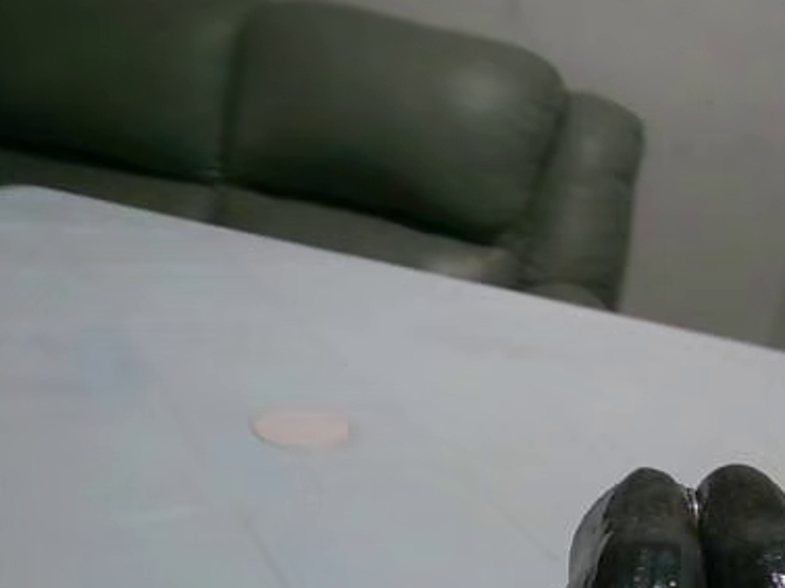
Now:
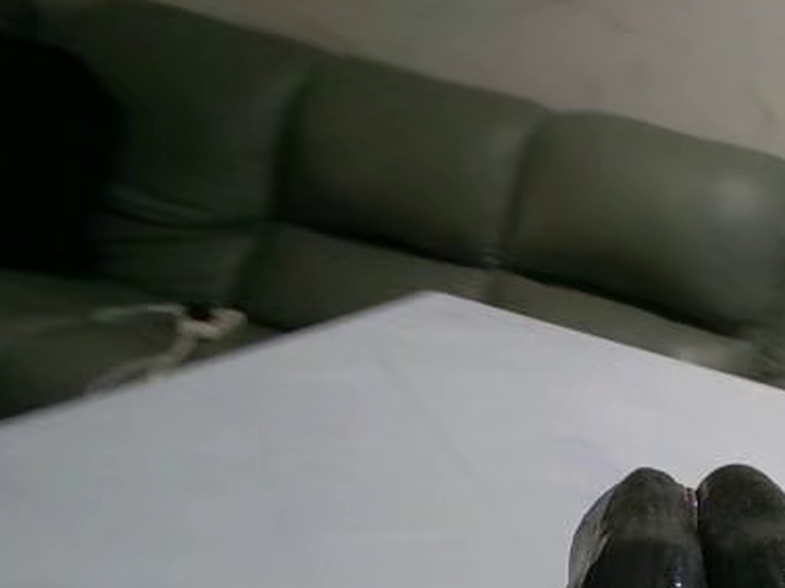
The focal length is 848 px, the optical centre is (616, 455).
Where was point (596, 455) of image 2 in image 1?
[131, 346]
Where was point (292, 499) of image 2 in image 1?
out of view
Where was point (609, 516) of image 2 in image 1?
on the gripper
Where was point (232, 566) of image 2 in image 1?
out of view
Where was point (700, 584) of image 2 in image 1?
on the gripper
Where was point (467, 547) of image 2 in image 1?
out of view
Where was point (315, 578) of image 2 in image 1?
out of view
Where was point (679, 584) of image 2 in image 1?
on the gripper
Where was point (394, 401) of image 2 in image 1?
out of view
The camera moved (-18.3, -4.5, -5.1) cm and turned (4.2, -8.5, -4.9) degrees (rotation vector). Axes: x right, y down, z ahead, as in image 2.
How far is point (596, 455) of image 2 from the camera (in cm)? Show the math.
Same point in image 1: (131, 346)
Lens distortion: small
With the camera's turn undone = (131, 346) rotated by (-4.2, 8.5, 4.9) degrees = (296, 381)
Shift in x = 296 - 596 = -300 px
Pixels from centre = 296 - 616 = -320 px
Depth = (focal length * move right - pixels from centre * move ahead) / shift = (848 * (-18.3) - (-320) * (-5.1)) / (-300) = (-15518.4 - 1632) / (-300) = -17150.4 / (-300) = 57.2 cm
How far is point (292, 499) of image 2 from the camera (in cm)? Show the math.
Same point in image 1: out of view, so can't triangulate
Depth by eye ≈ 40.5 cm
